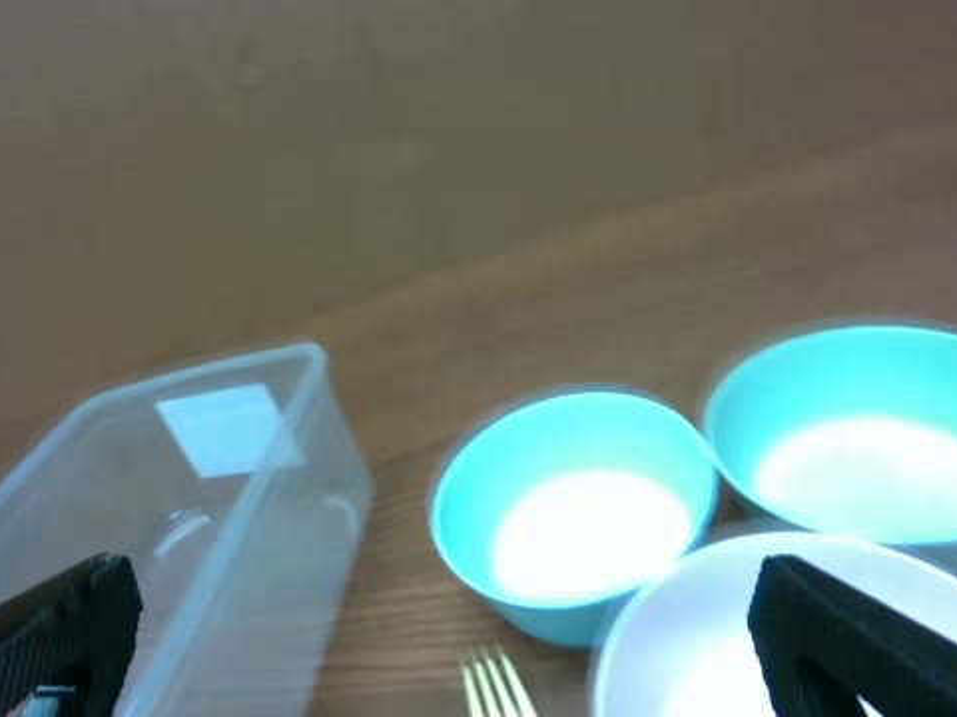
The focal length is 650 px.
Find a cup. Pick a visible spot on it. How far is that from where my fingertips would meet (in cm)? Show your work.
Where the fingertips would meet: pixel (433, 593), depth ~ 9.5 cm
Cup: pixel (571, 508), depth ~ 32.2 cm
Forward = object depth - fingertip depth = 32.2 - 9.5 = 22.7 cm
Right of the fingertips ~ 6.8 cm
Down from the fingertips ~ 4.1 cm
Straight-line distance = sqrt(forward**2 + right**2 + down**2) = sqrt(22.7**2 + 6.8**2 + 4.1**2) = 24.0 cm
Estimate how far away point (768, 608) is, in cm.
9.1
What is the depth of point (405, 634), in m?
0.298
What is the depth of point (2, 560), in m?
0.317
